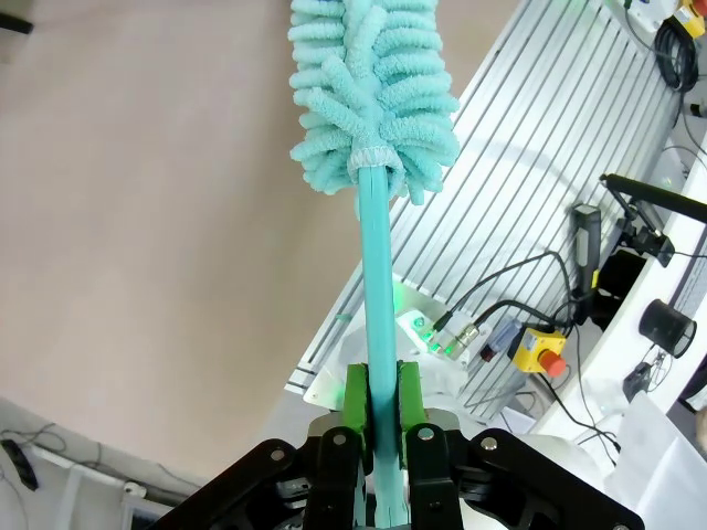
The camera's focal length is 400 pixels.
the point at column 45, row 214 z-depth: 29.2 cm
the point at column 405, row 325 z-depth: 55.8 cm
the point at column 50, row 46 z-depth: 23.6 cm
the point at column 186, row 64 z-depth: 28.4 cm
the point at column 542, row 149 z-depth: 56.7 cm
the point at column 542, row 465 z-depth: 9.1 cm
